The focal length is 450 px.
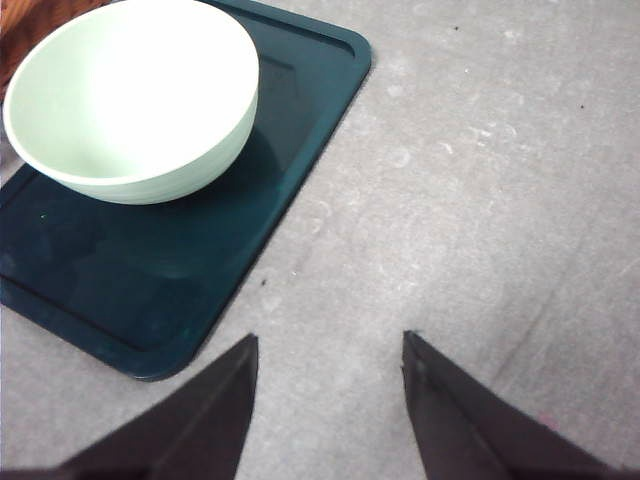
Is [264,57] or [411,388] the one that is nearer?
[411,388]

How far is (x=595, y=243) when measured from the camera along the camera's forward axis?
10.14 inches

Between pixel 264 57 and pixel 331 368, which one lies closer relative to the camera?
pixel 331 368

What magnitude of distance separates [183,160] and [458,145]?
17.2cm

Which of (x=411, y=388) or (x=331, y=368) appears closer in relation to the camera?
(x=411, y=388)

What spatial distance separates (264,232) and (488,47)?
0.21m

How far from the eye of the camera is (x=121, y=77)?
284mm

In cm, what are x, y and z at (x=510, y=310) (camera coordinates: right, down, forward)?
(9.7, 3.8, 24.2)

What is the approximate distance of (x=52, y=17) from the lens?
1.012 ft

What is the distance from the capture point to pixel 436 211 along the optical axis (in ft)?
0.89

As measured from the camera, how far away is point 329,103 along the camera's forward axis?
0.992 feet

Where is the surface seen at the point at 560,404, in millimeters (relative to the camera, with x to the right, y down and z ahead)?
(112, 80, 221)

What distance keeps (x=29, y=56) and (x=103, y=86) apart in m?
0.04

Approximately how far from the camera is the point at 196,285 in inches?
9.83

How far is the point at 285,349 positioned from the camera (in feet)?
0.78

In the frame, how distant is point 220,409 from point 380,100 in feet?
0.85

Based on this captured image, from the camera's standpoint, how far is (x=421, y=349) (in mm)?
113

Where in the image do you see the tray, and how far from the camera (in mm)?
(121,291), 250 mm
